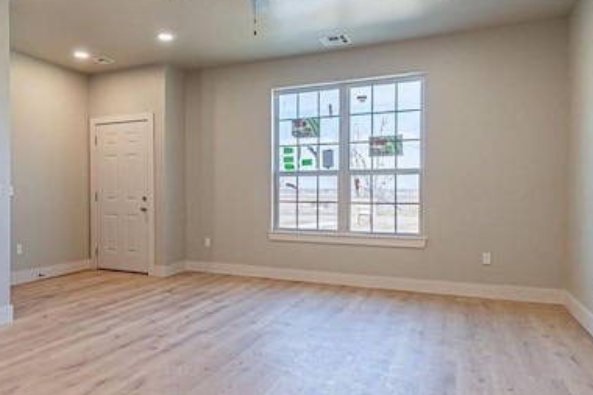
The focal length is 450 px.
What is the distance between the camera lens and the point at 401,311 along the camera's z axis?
4.30m

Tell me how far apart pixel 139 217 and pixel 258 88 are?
236 cm

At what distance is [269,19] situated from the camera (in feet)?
14.4

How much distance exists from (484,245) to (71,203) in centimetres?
520

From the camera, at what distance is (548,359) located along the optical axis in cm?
318

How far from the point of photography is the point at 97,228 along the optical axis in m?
6.21

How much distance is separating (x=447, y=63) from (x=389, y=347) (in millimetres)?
3254

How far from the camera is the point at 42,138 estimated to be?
5.52m

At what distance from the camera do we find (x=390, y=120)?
17.8ft

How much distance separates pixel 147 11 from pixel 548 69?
396 cm

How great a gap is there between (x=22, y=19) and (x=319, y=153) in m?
3.53

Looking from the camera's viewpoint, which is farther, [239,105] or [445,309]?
[239,105]

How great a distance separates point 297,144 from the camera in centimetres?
585

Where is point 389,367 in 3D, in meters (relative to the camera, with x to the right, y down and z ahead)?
(0.58, 1.08, 2.95)

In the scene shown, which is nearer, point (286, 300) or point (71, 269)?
point (286, 300)

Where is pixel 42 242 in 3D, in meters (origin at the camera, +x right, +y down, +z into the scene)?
(-3.27, 0.58, 5.52)

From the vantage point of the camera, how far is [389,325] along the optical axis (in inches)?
151

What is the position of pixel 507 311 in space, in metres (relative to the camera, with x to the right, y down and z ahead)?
(1.94, 1.06, 4.40)

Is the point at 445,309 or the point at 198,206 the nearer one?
the point at 445,309

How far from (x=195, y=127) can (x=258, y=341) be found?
3694mm

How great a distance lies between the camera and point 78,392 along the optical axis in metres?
2.40
